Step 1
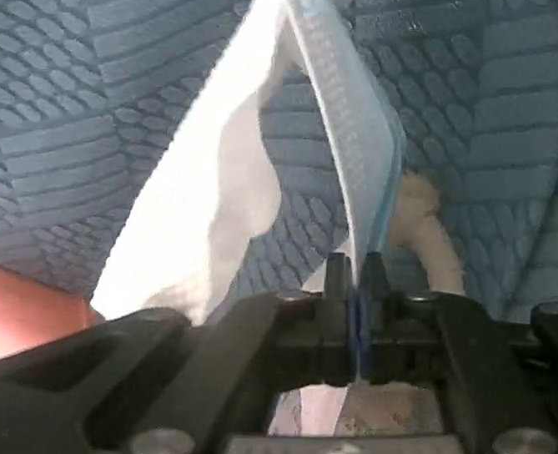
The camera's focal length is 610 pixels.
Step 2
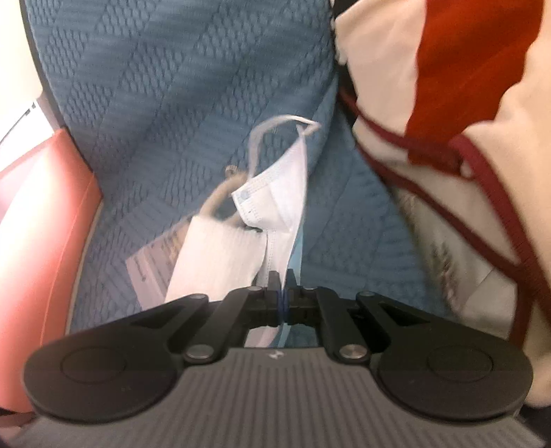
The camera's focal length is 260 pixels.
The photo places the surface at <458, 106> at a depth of 11.8cm.
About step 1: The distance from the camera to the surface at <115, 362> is 7.8cm.
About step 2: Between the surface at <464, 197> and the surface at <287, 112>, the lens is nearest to the surface at <464, 197>.
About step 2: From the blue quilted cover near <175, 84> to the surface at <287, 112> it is 13.8cm.
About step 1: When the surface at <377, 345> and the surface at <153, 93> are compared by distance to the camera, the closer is the surface at <377, 345>.
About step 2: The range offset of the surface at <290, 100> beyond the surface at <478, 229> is 16.7cm.
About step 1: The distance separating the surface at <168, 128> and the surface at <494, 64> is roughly 15.2cm.
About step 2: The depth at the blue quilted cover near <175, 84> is 25.6cm.
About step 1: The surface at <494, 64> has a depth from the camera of 22.5cm.
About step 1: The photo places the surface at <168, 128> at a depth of 29.1cm.
